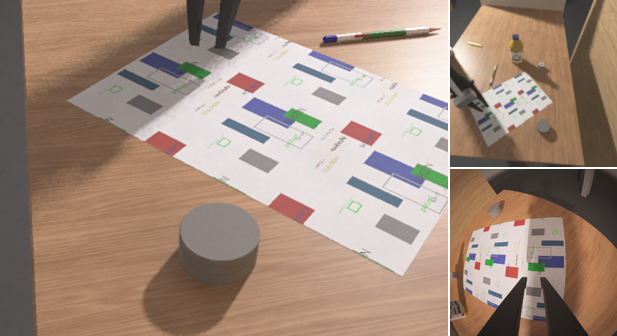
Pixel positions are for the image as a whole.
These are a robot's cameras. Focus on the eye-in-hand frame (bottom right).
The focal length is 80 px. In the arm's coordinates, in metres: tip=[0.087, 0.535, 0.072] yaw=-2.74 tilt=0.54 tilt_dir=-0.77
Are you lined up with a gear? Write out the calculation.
Gear: pixel (453, 275)
Going straight down, the gripper lands at: (535, 277)
Error right in the image ≈ -0.321 m
Error up in the image ≈ -0.035 m, ignoring height (the point only appears above the landing spot because of the viewpoint)
Image right, in the arm's axes = (cos(yaw), sin(yaw)) = (cos(-2.74), sin(-2.74)) = (-0.920, -0.391)
Image up, in the arm's axes = (-sin(yaw), cos(yaw)) = (0.391, -0.920)
Move = error right * image right + error up * image up = -0.321 * (-0.920, -0.391) + (-0.035) * (0.391, -0.920) = (0.282, 0.158) m
New position = tip + move = (0.087, 0.535) + (0.282, 0.158) = (0.369, 0.693) m
Distance to move = sqrt(0.282^2 + 0.158^2) = 0.323 m
Lined up (within 0.02 m)? 0.323 >= 0.02, so no
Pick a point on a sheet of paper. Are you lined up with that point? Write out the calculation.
Sheet of paper: pixel (516, 260)
Going straight down, the gripper lands at: (535, 277)
Error right in the image ≈ -0.038 m
Error up in the image ≈ 0.033 m
Image right, in the arm's axes = (cos(yaw), sin(yaw)) = (cos(-2.74), sin(-2.74)) = (-0.920, -0.391)
Image up, in the arm's axes = (-sin(yaw), cos(yaw)) = (0.391, -0.920)
Move = error right * image right + error up * image up = -0.038 * (-0.920, -0.391) + 0.033 * (0.391, -0.920) = (0.048, -0.016) m
New position = tip + move = (0.087, 0.535) + (0.048, -0.016) = (0.135, 0.519) m
Distance to move = sqrt(0.048^2 + (-0.016)^2) = 0.051 m
Lined up (within 0.02 m)? 0.051 >= 0.02, so no
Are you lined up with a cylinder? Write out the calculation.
Cylinder: pixel (494, 209)
Going straight down, the gripper lands at: (535, 277)
Error right in the image ≈ -0.116 m
Error up in the image ≈ 0.174 m
Image right, in the arm's axes = (cos(yaw), sin(yaw)) = (cos(-2.74), sin(-2.74)) = (-0.920, -0.391)
Image up, in the arm's axes = (-sin(yaw), cos(yaw)) = (0.391, -0.920)
Move = error right * image right + error up * image up = -0.116 * (-0.920, -0.391) + 0.174 * (0.391, -0.920) = (0.175, -0.115) m
New position = tip + move = (0.087, 0.535) + (0.175, -0.115) = (0.262, 0.420) m
Distance to move = sqrt(0.175^2 + (-0.115)^2) = 0.209 m
Lined up (within 0.02 m)? 0.209 >= 0.02, so no
